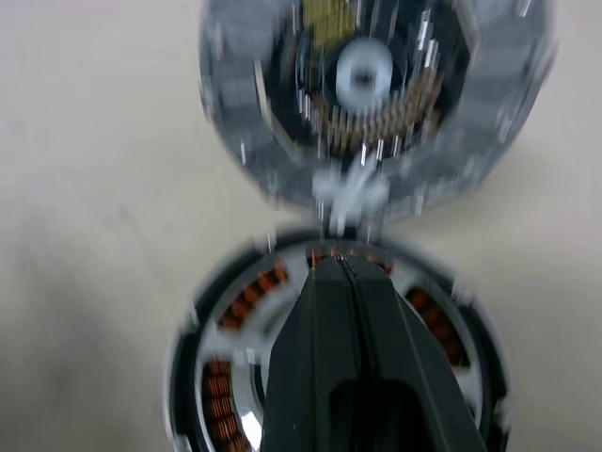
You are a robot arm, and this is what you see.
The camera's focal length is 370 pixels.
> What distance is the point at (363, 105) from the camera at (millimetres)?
108 millimetres
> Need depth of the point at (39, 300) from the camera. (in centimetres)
14.4 centimetres
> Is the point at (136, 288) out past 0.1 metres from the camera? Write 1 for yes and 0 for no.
1
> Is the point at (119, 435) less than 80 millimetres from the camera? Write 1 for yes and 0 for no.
0
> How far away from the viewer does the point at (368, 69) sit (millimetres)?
106 millimetres
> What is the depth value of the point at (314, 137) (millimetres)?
113 millimetres
